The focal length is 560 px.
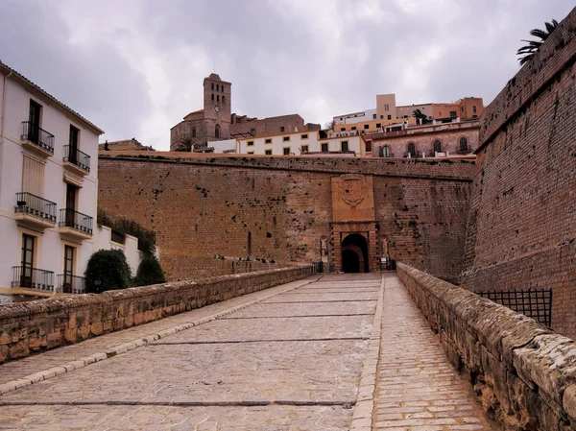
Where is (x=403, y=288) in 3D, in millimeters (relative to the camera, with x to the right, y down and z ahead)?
(3068, 1935, 14977)

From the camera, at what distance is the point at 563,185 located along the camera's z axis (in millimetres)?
15133

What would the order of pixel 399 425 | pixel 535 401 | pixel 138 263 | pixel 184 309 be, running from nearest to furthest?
pixel 535 401 → pixel 399 425 → pixel 184 309 → pixel 138 263

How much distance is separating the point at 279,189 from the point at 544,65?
17581 mm

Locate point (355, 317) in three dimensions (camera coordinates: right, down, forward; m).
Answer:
(1.08, 1.62, 9.02)

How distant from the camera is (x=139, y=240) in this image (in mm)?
25703

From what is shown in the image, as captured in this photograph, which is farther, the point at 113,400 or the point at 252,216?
the point at 252,216

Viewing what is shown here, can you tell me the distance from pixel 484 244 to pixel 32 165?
1603 centimetres

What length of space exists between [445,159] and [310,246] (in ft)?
30.6

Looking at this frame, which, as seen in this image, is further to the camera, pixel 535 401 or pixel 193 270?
pixel 193 270

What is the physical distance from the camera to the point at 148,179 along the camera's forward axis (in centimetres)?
3294

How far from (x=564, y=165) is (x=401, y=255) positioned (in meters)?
15.8

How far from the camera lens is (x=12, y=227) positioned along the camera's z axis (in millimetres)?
16500

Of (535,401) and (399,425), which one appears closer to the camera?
(535,401)

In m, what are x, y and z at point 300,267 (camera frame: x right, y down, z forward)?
(0.53, 2.14, 23.30)

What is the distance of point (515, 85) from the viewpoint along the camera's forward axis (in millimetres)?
19906

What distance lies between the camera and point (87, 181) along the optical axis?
20875mm

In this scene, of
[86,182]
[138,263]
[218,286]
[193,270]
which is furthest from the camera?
[193,270]

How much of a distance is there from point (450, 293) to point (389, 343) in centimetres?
101

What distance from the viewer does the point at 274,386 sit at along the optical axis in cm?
454

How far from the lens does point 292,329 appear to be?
7832 millimetres

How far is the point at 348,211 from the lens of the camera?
3131 centimetres

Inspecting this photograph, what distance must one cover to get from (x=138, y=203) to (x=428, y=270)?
16.7 m
